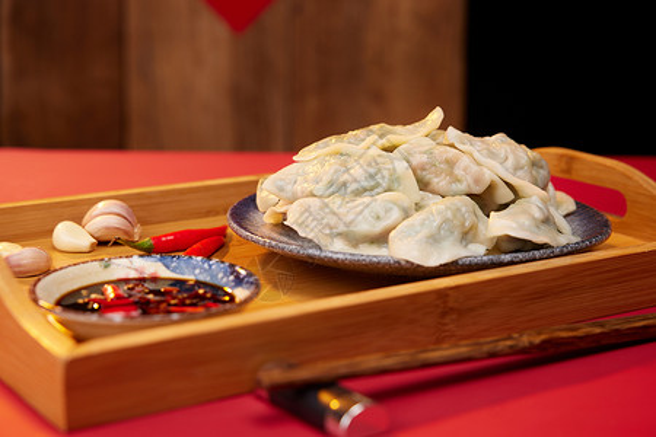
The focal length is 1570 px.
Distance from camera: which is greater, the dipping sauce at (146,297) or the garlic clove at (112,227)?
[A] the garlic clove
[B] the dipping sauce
[A] the garlic clove
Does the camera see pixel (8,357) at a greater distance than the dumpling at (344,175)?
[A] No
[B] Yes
[A] No
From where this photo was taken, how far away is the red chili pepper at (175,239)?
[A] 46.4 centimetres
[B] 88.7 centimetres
[B] 88.7 centimetres
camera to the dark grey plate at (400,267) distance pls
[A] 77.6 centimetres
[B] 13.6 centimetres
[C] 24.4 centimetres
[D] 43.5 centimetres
[A] 77.6 centimetres
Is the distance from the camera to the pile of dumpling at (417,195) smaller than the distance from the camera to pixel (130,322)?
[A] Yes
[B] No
[B] No
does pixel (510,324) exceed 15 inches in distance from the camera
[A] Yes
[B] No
[A] Yes
